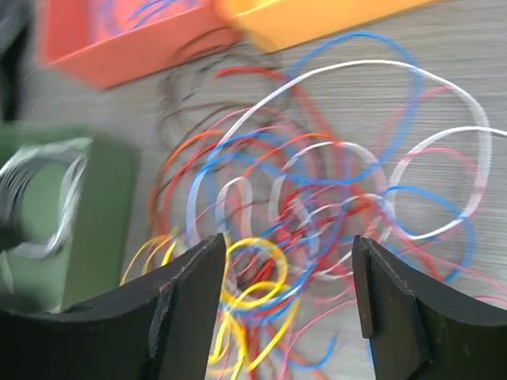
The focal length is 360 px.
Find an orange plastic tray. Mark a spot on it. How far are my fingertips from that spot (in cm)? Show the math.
Where the fingertips would meet: at (289, 248), depth: about 14.9 cm
Orange plastic tray: at (103, 60), depth: about 33.0 cm
Ahead = object depth - fingertip depth = 33.0 - 14.9 = 18.1 cm
Right of the fingertips: about -17.5 cm
Down from the fingertips: about -15.2 cm
Straight-line distance = sqrt(ahead^2 + right^2 + down^2) = sqrt(18.1^2 + (-17.5)^2 + (-15.2)^2) = 29.4 cm
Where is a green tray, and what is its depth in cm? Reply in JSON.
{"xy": [83, 270], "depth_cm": 29.9}
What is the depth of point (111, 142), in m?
0.32
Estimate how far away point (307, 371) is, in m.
0.27
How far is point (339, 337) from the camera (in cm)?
26.5
